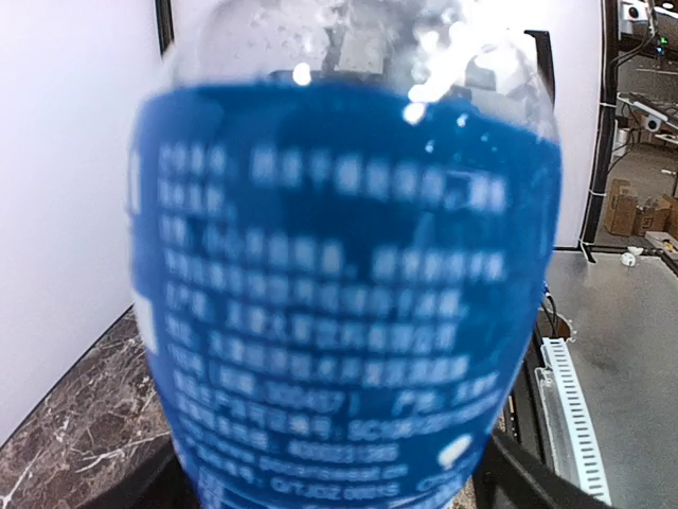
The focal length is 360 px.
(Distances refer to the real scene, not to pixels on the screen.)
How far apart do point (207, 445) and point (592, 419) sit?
51.5cm

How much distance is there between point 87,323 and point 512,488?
75.3cm

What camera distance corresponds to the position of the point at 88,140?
1.917 feet

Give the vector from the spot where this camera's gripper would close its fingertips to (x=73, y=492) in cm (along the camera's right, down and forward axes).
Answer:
(-33.4, 25.1, 22.5)

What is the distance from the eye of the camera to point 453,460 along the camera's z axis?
6.3 cm

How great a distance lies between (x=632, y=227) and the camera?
235.3 centimetres

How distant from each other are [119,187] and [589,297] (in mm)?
998

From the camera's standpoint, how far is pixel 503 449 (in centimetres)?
7.7

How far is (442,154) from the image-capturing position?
47mm

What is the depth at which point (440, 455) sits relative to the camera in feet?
0.198

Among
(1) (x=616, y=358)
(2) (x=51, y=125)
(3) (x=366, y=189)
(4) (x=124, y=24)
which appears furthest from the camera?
(4) (x=124, y=24)

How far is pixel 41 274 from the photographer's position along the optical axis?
498 millimetres

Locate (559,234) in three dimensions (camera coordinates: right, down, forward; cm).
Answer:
(55.4, -4.9, 75.9)

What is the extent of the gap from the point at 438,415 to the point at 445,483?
0.024 meters

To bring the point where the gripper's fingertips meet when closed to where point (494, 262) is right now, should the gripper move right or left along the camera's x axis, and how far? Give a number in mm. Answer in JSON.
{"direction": "right", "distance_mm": 23}

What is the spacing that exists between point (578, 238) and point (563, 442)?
576mm

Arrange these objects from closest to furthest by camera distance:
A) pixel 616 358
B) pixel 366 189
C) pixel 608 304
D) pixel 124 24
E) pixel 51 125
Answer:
1. pixel 366 189
2. pixel 616 358
3. pixel 51 125
4. pixel 608 304
5. pixel 124 24

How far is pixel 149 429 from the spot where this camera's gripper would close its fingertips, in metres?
0.456

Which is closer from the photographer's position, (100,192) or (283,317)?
(283,317)

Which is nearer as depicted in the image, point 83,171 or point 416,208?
point 416,208

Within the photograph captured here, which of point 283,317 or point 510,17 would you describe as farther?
point 510,17

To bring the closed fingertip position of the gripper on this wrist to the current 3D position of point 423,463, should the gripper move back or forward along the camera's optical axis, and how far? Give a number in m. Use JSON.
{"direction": "back", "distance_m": 0.032}

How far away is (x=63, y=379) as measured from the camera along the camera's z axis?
0.504 metres

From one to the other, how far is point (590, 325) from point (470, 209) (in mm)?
661

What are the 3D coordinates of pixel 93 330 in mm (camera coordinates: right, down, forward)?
(-478, 151, 618)

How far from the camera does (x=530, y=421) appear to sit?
38.9 cm

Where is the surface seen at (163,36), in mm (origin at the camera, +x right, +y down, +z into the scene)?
(-416, -545, 730)
